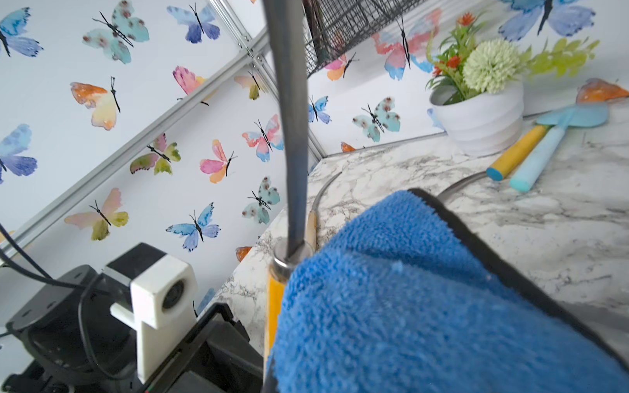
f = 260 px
what depth is the surface at (185,80) at
No need to be exact. Tell me briefly.
It's about 69cm away.
what depth is the surface at (489,227) at
No need to be exact. Tell me briefly.
It's about 37cm away.
what depth is the surface at (560,144) at
No need to be exact. Tell me briefly.
It's about 41cm away.
what depth is the surface at (441,131) at
No need to be exact. Tell me briefly.
It's about 63cm away.
what depth is the surface at (85,35) at
No need to be exact. Tell me briefly.
It's about 56cm away.
what depth is the surface at (442,51) at
No need to be exact. Tell me briefly.
It's about 45cm away.
